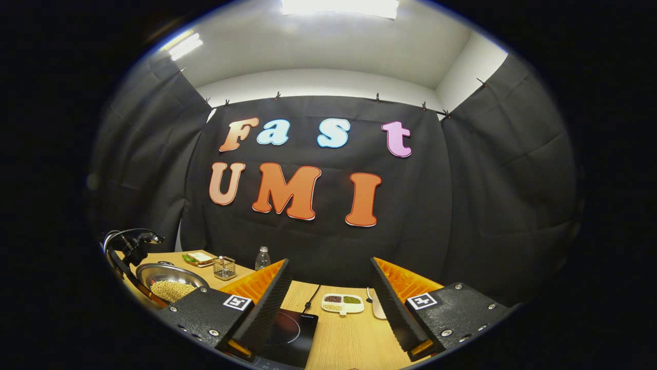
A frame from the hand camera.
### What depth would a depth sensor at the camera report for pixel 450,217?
approximately 0.689 m

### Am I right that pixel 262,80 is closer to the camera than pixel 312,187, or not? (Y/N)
N

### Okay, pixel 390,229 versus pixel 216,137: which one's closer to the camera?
pixel 390,229

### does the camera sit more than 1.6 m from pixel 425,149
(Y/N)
N

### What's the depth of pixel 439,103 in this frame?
approximately 1.563 m

